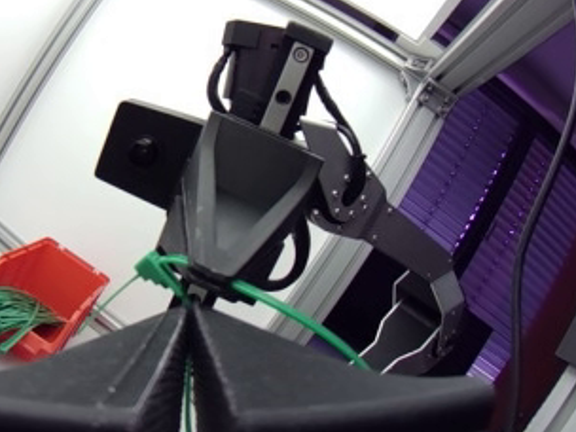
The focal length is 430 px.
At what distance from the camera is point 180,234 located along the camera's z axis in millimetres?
155

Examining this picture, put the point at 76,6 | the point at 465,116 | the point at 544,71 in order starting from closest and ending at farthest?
the point at 76,6 → the point at 544,71 → the point at 465,116

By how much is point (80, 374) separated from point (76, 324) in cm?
62.0

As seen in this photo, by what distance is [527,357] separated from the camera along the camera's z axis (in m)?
2.182

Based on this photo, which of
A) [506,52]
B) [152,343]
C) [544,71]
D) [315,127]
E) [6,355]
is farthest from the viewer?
[544,71]

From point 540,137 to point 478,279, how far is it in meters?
1.019

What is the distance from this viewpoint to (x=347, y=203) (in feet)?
0.986

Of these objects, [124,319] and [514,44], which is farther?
[124,319]

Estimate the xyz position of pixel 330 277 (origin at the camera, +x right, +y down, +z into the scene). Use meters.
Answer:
(0.080, 0.111, 0.778)

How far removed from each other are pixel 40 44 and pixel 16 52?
7.2cm

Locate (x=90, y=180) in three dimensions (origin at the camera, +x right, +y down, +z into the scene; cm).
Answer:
(-39.7, -7.1, 79.8)

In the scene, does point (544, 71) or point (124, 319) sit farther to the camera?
point (544, 71)

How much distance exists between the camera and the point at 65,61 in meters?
0.793

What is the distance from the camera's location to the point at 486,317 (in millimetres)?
2527

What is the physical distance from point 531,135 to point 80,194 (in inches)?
105.72

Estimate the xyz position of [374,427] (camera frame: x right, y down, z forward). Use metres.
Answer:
(0.010, 0.022, 0.041)

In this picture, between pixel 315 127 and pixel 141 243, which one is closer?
pixel 315 127

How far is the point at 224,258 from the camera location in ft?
0.359

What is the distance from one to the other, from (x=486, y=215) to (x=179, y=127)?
103.57 inches

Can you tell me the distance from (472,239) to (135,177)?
258.1 cm

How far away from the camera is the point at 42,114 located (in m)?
0.793

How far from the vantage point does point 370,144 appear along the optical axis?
2.683 feet

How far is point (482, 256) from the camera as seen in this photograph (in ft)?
8.223
